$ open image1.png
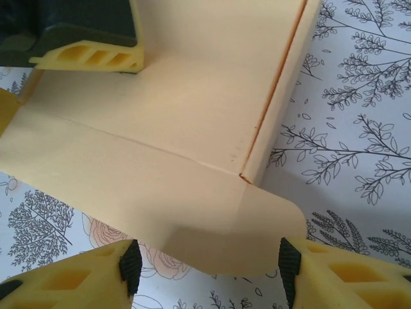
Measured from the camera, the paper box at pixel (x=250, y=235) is 10.4 cm away.
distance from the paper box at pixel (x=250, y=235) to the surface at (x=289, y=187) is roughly 4.3 cm
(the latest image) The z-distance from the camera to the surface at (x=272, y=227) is 10.6 cm.
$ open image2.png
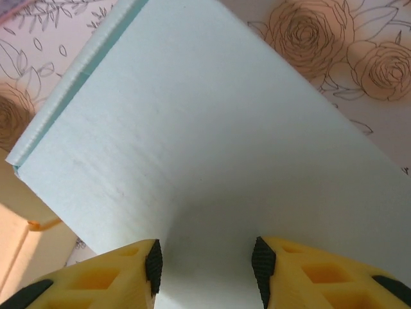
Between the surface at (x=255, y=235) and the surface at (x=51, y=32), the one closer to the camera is the surface at (x=255, y=235).
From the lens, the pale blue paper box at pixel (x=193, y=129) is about 8.9 cm away.
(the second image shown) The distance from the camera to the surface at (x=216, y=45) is 8.5 cm.
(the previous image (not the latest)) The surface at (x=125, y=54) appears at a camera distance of 11.3 cm.
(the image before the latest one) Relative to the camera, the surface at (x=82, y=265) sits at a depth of 7.0 cm.
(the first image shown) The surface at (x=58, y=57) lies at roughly 8.9 cm from the camera.
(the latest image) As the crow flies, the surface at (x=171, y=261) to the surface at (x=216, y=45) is 8.1 cm.
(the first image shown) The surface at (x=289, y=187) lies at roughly 13.5 cm from the camera.
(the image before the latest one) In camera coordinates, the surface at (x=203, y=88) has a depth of 12.2 cm.
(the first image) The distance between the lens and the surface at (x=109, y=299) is 6.6 cm.
